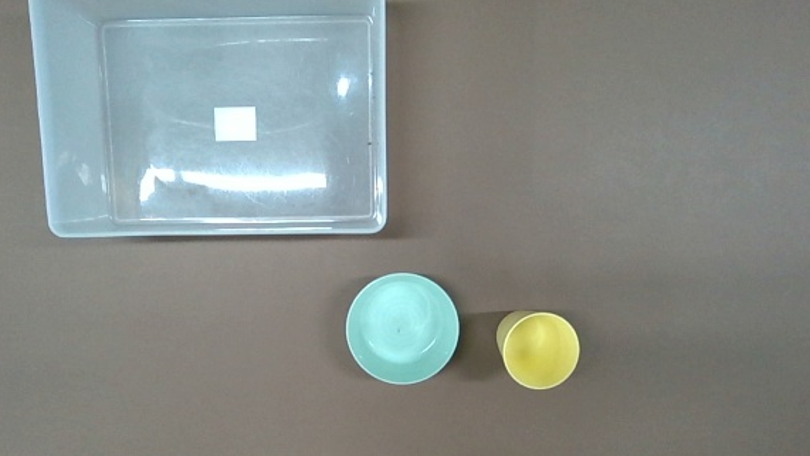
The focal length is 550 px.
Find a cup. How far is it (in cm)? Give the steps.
Position in the image: (536, 341)
Edges: (538, 313), (538, 388)
Size in the image = 388 − 313 = 75 px
Real size ≈ 7.6 cm
Distance = focal length × real size ÷ size in the image = 550 × 7.6 ÷ 75 = 55.7 cm
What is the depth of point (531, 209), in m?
0.611
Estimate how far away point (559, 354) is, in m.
0.571
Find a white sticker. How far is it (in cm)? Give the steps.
Position in the image: (233, 121)
Edges: (214, 124), (256, 124)
Size in the image = 256 − 214 = 42 px
Real size ≈ 4.5 cm
Distance = focal length × real size ÷ size in the image = 550 × 4.5 ÷ 42 = 58.9 cm
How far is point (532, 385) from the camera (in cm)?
55.4
